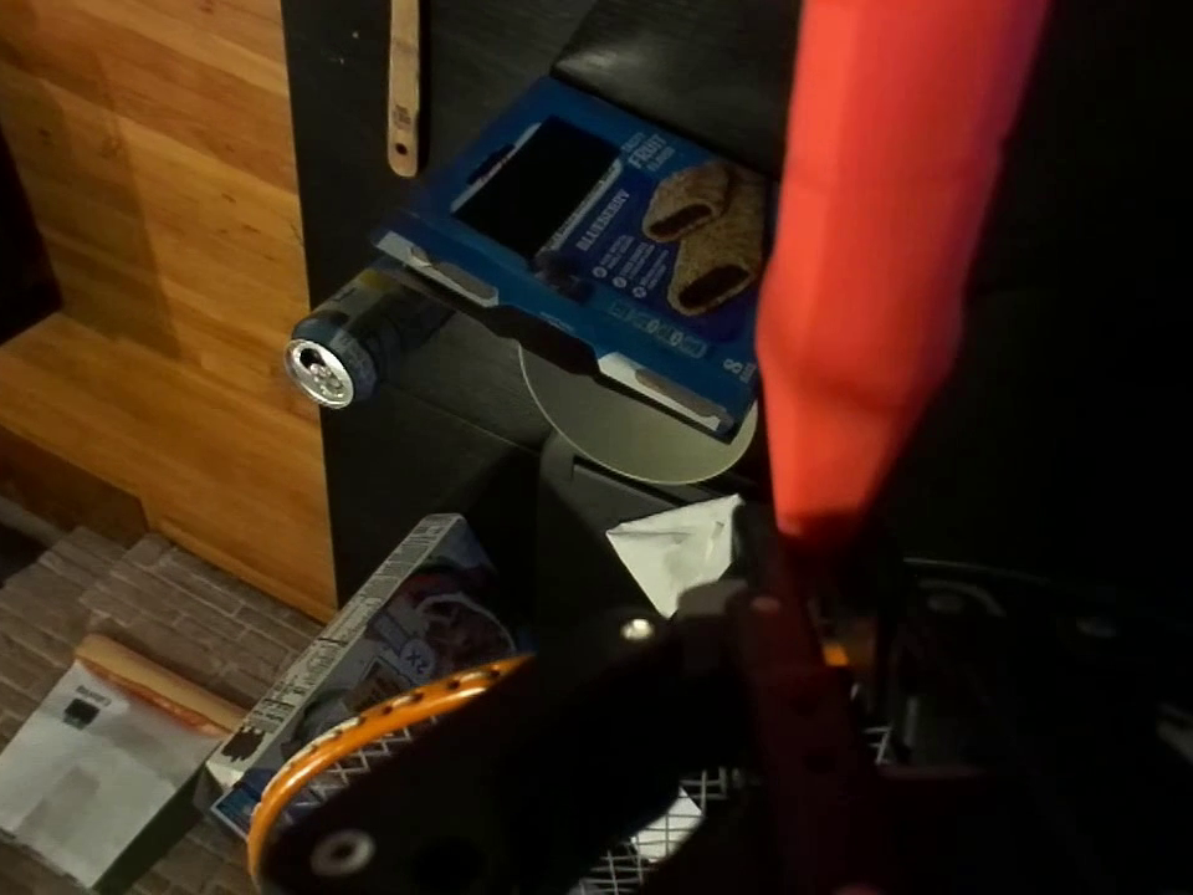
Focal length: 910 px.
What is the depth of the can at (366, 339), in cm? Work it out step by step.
Physical size ≈ 6.6 cm
Endpoints: (327, 300), (396, 369)
Size in the image = √((396 - 327)² + (369 - 300)²) = 98 px
Distance = focal length × physical size / size in the image = 910 × 6.6 / 98 = 61.3 cm
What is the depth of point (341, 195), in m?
0.700
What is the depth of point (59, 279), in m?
2.489
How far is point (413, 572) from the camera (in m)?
0.886
